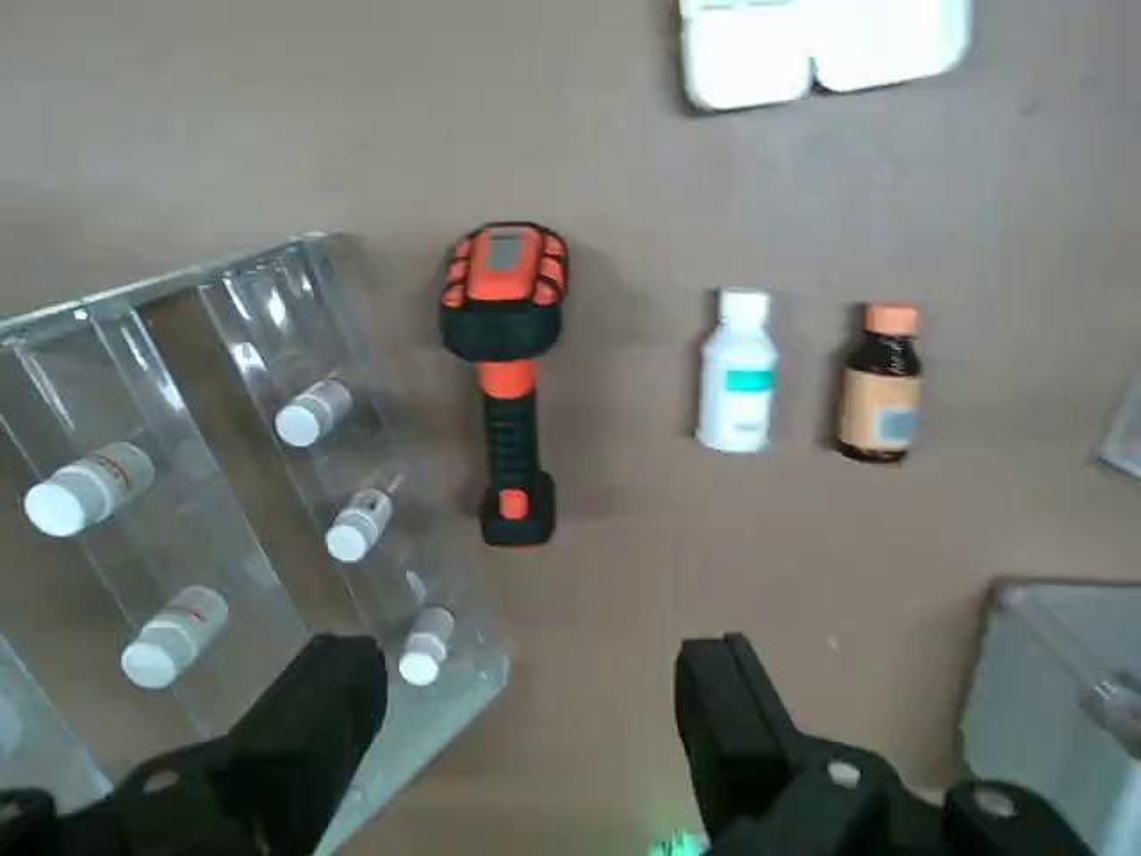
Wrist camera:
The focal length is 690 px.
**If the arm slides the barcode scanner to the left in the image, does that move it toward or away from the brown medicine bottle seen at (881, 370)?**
Away from

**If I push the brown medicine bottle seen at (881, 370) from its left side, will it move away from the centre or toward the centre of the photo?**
Away from the centre

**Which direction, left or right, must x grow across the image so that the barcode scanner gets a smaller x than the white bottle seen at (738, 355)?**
Right

